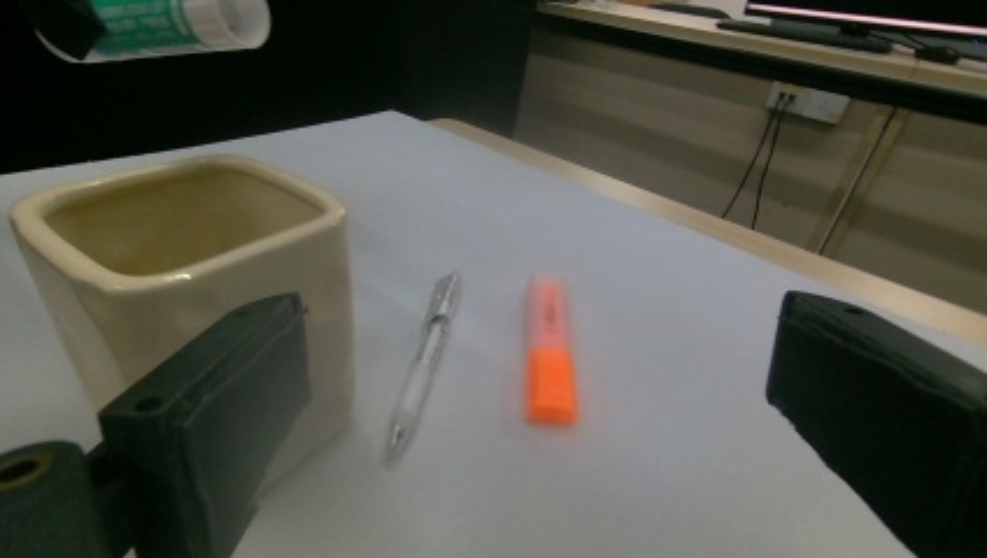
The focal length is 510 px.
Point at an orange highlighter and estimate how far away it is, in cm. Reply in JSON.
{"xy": [552, 405], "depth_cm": 23.9}
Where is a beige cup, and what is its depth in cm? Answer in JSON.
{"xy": [159, 245], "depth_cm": 19.9}
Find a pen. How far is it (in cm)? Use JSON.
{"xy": [406, 415], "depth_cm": 23.0}
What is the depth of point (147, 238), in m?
0.193
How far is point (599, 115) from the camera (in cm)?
156.9
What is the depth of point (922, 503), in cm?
6.6
